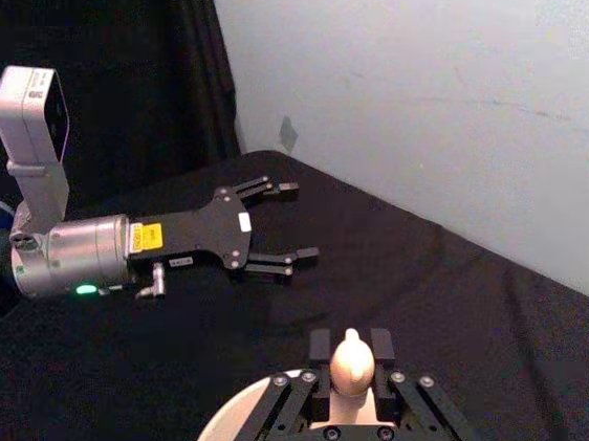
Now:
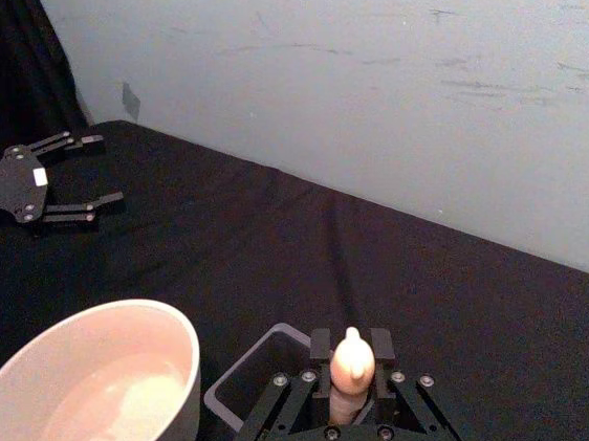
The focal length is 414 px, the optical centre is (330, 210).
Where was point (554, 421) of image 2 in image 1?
out of view
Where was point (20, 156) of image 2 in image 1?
[227, 198]
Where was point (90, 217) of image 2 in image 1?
[288, 271]
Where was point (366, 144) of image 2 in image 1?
[563, 217]
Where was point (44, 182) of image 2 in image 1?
[248, 228]
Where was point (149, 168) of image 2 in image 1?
[304, 204]
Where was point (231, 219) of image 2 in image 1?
[394, 275]
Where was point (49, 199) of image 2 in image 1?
[250, 246]
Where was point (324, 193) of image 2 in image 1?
[497, 262]
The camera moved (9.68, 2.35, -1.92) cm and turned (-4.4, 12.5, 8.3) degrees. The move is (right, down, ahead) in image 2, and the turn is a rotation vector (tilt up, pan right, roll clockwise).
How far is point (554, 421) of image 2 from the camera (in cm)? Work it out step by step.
Match in image 1: out of view, so can't triangulate
Estimated depth ≈ 27.5 cm
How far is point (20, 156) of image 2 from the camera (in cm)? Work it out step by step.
Match in image 1: (227, 198)
Lens distortion: small
Corrected for the turn = (227, 198) rotated by (4.4, -12.5, -8.3) degrees = (120, 187)
Disparity in x = 120 - 20 = 100 px
Pixels from centre = 120 - 330 = -210 px
Depth = (focal length × move right - pixels from centre × move ahead) / disparity = (414 × 9.68 - (-210) × (-1.92)) / 100 = (4007.52 - 403.2) / 100 = 3604.32 / 100 = 36.0 cm
